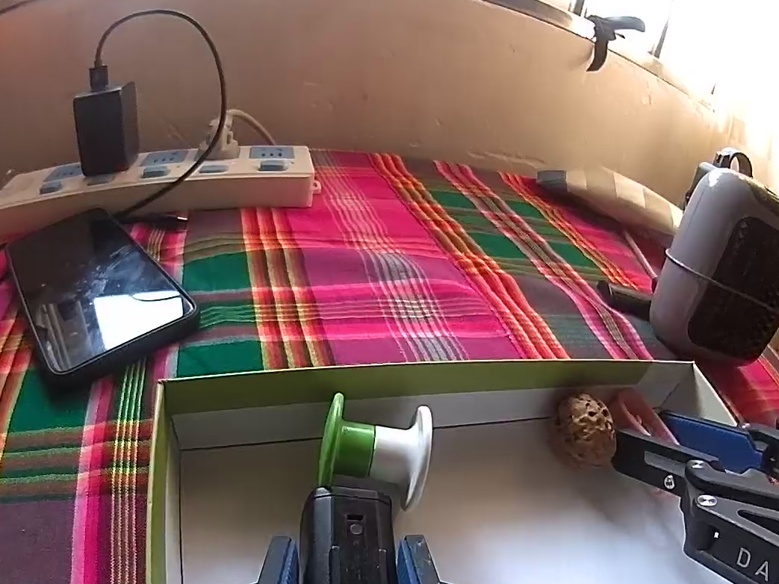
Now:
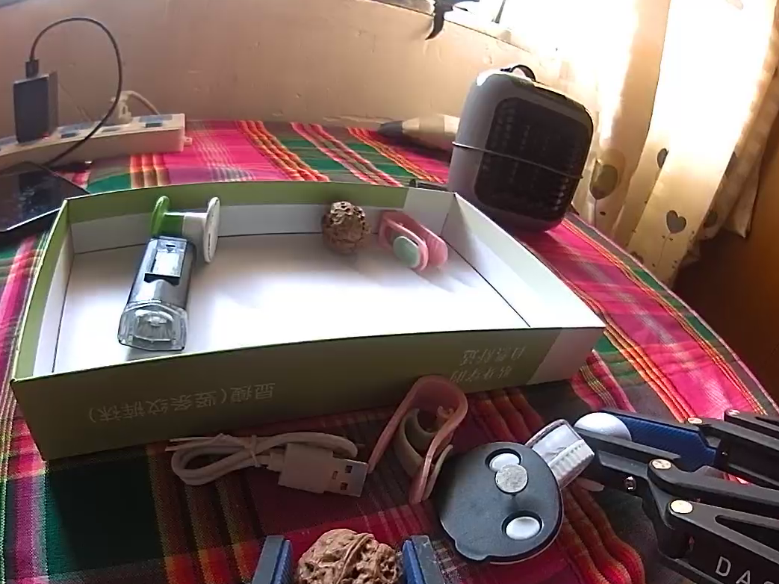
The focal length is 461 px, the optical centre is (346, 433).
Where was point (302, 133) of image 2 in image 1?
[453, 180]
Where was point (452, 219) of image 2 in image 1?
[682, 391]
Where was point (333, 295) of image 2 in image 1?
[570, 569]
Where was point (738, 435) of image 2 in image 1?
moved
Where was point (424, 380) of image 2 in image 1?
out of view
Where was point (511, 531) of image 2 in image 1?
out of view
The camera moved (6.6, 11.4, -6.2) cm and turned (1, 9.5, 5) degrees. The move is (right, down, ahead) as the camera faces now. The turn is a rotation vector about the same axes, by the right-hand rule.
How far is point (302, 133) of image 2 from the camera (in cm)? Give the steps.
Same point in image 1: (453, 180)
Lens distortion: too large to triangulate
Depth by eye: about 45.7 cm
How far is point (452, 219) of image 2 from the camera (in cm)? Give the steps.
Same point in image 1: (682, 391)
Lens distortion: too large to triangulate
Depth by eye: about 27.9 cm
